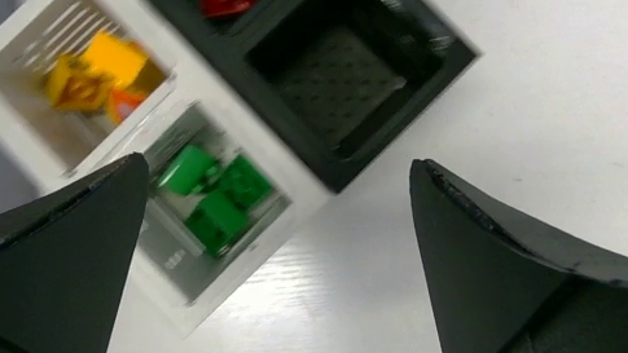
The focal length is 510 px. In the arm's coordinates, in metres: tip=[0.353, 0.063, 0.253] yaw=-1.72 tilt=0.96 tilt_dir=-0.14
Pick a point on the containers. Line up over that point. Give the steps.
Containers: pixel (189, 304)
Going straight down, the gripper lands at: (292, 158)
Gap right in the image: about -0.052 m
Gap up in the image: about -0.076 m
Image right, in the arm's axes = (cos(yaw), sin(yaw)) = (cos(-1.72), sin(-1.72)) = (-0.149, -0.989)
Image up, in the arm's axes = (-sin(yaw), cos(yaw)) = (0.989, -0.149)
Move = gap right * image right + gap up * image up = -0.052 * (-0.149, -0.989) + (-0.076) * (0.989, -0.149) = (-0.067, 0.063) m
Target = tip + move = (0.353, 0.063) + (-0.067, 0.063) = (0.286, 0.126) m
Distance to move = sqrt((-0.067)^2 + 0.063^2) = 0.092 m
Lined up already (within 0.02 m)? 0.092 >= 0.02, so no
